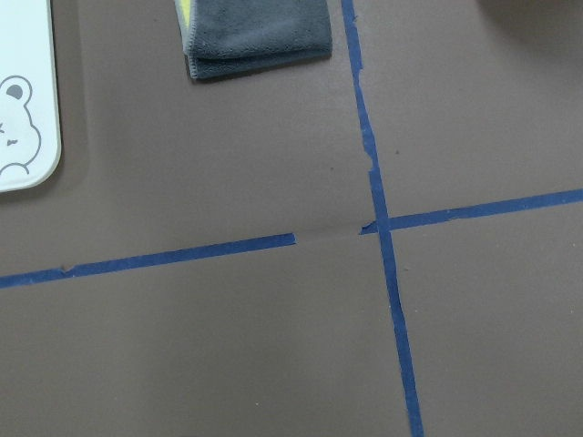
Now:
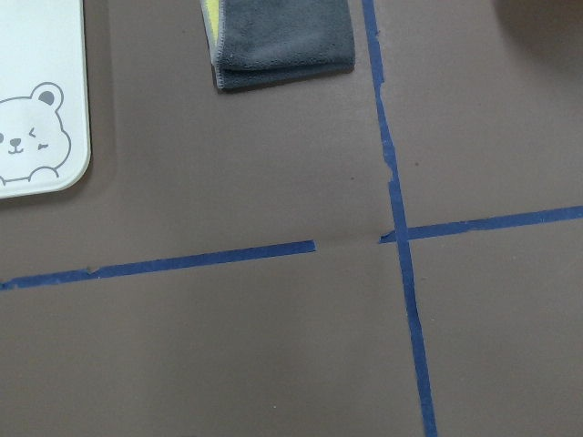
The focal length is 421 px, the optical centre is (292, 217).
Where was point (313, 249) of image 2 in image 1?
[293, 242]
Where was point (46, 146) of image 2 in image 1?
[16, 141]
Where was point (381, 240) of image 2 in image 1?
[362, 231]
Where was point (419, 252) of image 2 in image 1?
[401, 243]
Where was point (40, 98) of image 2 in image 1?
[8, 92]
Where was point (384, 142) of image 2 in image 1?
[364, 131]
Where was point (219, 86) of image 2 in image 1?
[193, 75]
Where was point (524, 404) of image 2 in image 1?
[510, 394]
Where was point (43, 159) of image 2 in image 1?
[12, 156]
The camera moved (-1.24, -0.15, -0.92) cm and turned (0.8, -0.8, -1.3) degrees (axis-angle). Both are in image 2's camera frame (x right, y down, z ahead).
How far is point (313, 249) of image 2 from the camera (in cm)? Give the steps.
Match in image 1: (293, 242)
Lens distortion: small
Corrected for the turn = (293, 242) rotated by (-0.8, 0.8, 1.3) degrees = (298, 248)
Parallax in x = 298 - 313 = -15 px
Pixels from centre = 298 - 292 = 6 px
Depth = (focal length * move right - pixels from centre * move ahead) / parallax = (421 * (-1.24) - 6 * (-0.92)) / (-15) = (-522.04 - (-5.52)) / (-15) = -516.52 / (-15) = 34.4 cm
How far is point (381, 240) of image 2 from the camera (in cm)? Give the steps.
Match in image 1: (362, 231)
Lens distortion: small
Corrected for the turn = (362, 231) rotated by (-0.8, 0.8, 1.3) degrees = (368, 239)
Parallax in x = 368 - 381 = -13 px
Pixels from centre = 368 - 292 = 76 px
Depth = (focal length * move right - pixels from centre * move ahead) / parallax = (421 * (-1.24) - 76 * (-0.92)) / (-13) = (-522.04 - (-69.92)) / (-13) = -452.12 / (-13) = 34.8 cm
